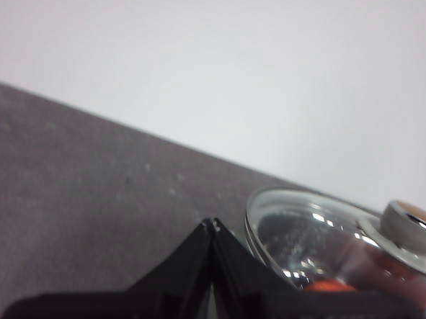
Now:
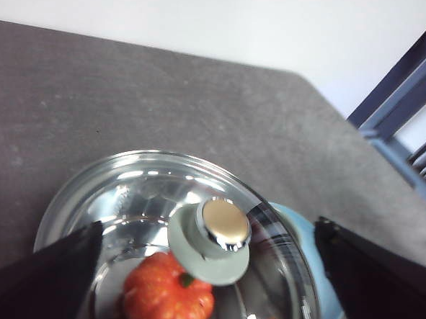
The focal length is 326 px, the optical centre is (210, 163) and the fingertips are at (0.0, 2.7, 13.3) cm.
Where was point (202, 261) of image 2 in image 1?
[398, 248]
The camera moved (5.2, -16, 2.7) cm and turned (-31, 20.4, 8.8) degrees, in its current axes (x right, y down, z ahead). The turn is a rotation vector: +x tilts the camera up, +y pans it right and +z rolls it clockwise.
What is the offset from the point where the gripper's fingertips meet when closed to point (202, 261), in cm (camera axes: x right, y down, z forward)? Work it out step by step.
Same point in image 1: (398, 248)
Lens distortion: small
Corrected for the turn = (398, 248) rotated by (31, -20.4, -8.8) degrees = (262, 48)
Parallax in y = 48 - 261 = -213 px
Pixels from centre = 48 - 163 = -115 px
Depth = (focal length · move down - pixels from centre · move ahead) / parallax = (326 · (-16) - (-115) · 2.7) / (-213) = (-5216 - (-310.5)) / (-213) = -4905.5 / (-213) = 23.0 cm
Right of the camera = (x - centre x) · depth / focal length = (202 - 210) · 23.0 / 326 = -0.6 cm
Down from the camera = (y - centre y) · depth / focal length = (261 - 163) · 23.0 / 326 = 6.9 cm
Offset = (right, down, depth) - fingertips = (-0.6, 6.9, 23.0) - (0.0, 2.7, 13.3) = (-0.6, 4.2, 9.7) cm
If I closed now, would that point be between the fingertips? no
